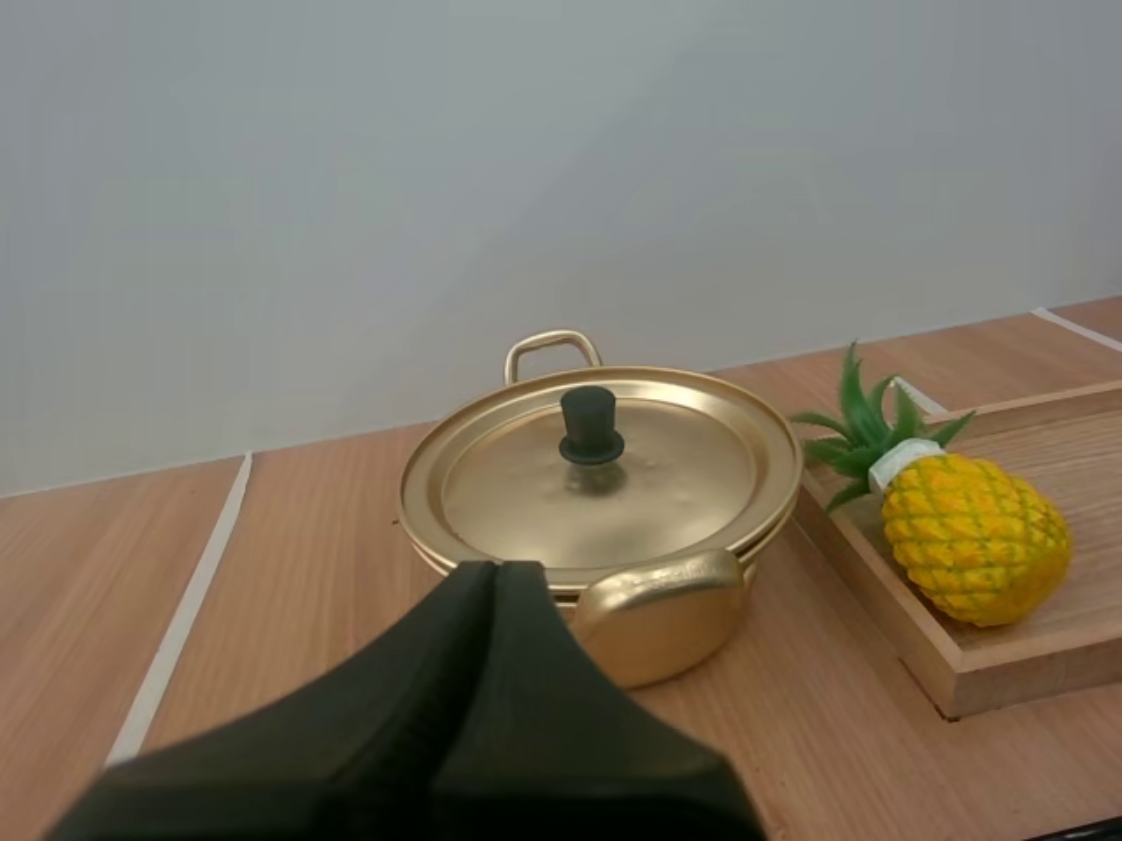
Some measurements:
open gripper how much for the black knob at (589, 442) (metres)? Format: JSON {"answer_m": 0.020}
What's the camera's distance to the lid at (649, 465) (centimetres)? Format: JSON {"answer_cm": 28.4}
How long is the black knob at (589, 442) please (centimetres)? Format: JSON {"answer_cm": 3.3}
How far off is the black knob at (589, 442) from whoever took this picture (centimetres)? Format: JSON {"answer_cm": 28.3}
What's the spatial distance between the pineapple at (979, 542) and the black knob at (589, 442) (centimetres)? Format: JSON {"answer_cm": 14.9}
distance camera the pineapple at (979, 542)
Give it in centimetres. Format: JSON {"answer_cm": 24.4}
